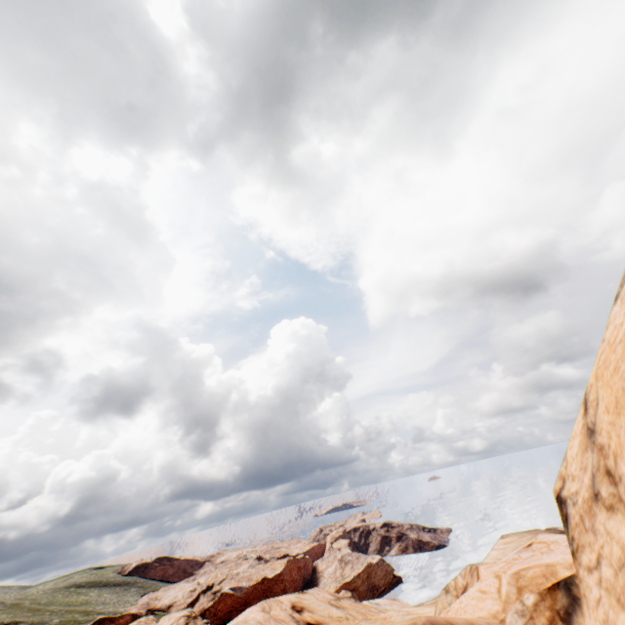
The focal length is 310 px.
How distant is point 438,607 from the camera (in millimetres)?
12469

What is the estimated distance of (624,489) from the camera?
380cm

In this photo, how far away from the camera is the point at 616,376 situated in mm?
4004

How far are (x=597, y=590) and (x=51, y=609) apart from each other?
351 ft

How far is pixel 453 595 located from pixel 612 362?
1292 centimetres

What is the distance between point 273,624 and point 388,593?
88.2m

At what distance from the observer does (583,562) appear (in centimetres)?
466

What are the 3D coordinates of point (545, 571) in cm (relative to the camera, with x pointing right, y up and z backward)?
(625, -696, -838)

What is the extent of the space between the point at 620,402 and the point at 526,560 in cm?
877

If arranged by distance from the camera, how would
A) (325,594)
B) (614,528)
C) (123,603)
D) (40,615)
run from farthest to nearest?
1. (123,603)
2. (40,615)
3. (325,594)
4. (614,528)

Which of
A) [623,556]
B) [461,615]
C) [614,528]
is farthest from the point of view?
[461,615]

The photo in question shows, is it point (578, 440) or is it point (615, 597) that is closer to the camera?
point (615, 597)

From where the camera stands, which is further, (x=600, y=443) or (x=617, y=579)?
(x=600, y=443)

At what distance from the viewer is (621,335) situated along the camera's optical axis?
13.8 feet

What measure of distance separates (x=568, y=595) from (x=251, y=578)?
10006 centimetres

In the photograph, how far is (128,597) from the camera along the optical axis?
79.6 meters

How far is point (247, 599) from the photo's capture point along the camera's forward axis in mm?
71625

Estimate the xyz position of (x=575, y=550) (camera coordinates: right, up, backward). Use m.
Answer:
(4.17, -3.77, -4.96)

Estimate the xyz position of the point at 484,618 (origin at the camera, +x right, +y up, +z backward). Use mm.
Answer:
(4649, -8258, -8430)

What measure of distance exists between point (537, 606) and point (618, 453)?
124 inches

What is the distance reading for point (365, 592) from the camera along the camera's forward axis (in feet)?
250

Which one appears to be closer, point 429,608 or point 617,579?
point 617,579

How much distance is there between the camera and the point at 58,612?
218ft
